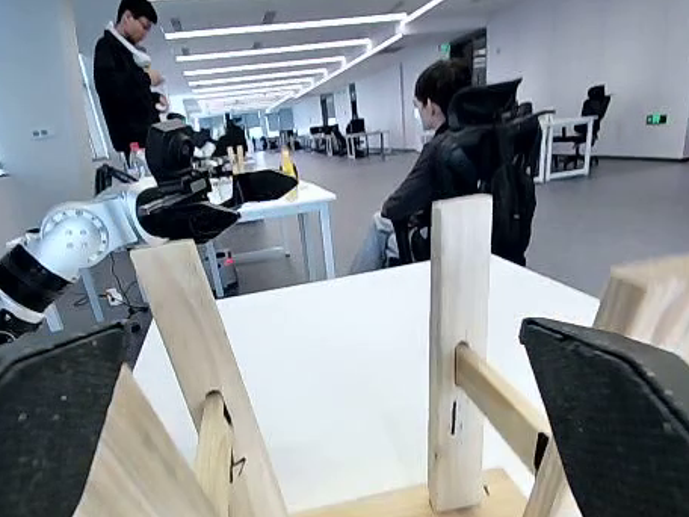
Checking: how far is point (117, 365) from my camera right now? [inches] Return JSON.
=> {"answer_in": 3.5}
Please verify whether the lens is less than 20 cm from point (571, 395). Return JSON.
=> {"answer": true}
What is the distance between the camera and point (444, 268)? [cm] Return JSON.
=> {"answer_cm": 24.6}
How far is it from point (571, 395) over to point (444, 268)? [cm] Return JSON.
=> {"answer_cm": 16.6}
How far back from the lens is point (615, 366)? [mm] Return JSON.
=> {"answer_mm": 71}
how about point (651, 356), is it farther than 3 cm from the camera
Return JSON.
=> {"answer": true}
